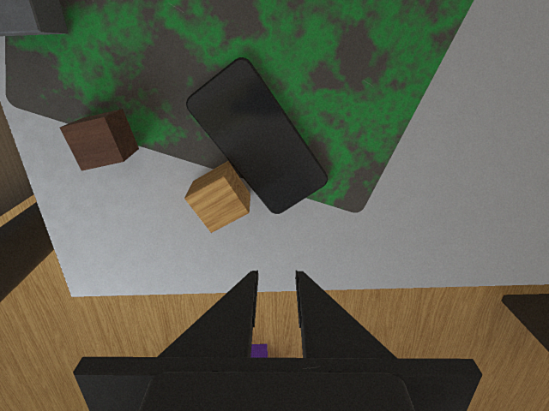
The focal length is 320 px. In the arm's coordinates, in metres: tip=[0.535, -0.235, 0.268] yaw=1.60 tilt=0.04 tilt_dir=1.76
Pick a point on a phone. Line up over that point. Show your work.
Phone: at (256, 136)
Spot straight below the gripper: (268, 150)
Error right in the picture ≈ -0.012 m
Error up in the picture ≈ 0.013 m
Picture right, in the arm's axes = (cos(yaw), sin(yaw)) = (cos(1.60), sin(1.60)) = (-0.029, 1.000)
Picture up, in the arm's axes = (-sin(yaw), cos(yaw)) = (-1.000, -0.029)
Move = error right × picture right + error up × picture up = -0.012 × (-0.029, 1.000) + 0.013 × (-1.000, -0.029) = (-0.013, -0.012) m
Target = tip + move = (0.535, -0.235) + (-0.013, -0.012) = (0.522, -0.247) m
Length of the move = √((-0.013)² + (-0.012)²) = 0.018 m
Lined up before the move (within 0.02 m)? 0.018 < 0.02, so yes
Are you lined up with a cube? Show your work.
Cube: at (219, 197)
Spot straight below the gripper: (268, 150)
Error right in the picture ≈ -0.048 m
Error up in the picture ≈ -0.035 m
Picture right, in the arm's axes = (cos(yaw), sin(yaw)) = (cos(1.60), sin(1.60)) = (-0.029, 1.000)
Picture up, in the arm's axes = (-sin(yaw), cos(yaw)) = (-1.000, -0.029)
Move = error right × picture right + error up × picture up = -0.048 × (-0.029, 1.000) + (-0.035) × (-1.000, -0.029) = (0.036, -0.047) m
Target = tip + move = (0.535, -0.235) + (0.036, -0.047) = (0.571, -0.282) m
Length of the move = √(0.036² + (-0.047)²) = 0.059 m
Lined up (within 0.02 m)? 0.059 ≥ 0.02, so no
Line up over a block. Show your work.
Block: at (31, 17)
Spot straight below the gripper: (268, 150)
Error right in the picture ≈ -0.176 m
Error up in the picture ≈ 0.112 m
Picture right, in the arm's axes = (cos(yaw), sin(yaw)) = (cos(1.60), sin(1.60)) = (-0.029, 1.000)
Picture up, in the arm's axes = (-sin(yaw), cos(yaw)) = (-1.000, -0.029)
Move = error right × picture right + error up × picture up = -0.176 × (-0.029, 1.000) + 0.112 × (-1.000, -0.029) = (-0.107, -0.179) m
Target = tip + move = (0.535, -0.235) + (-0.107, -0.179) = (0.428, -0.414) m
Length of the move = √((-0.107)² + (-0.179)²) = 0.209 m
Lined up before the move (within 0.02 m)? 0.209 ≥ 0.02, so no
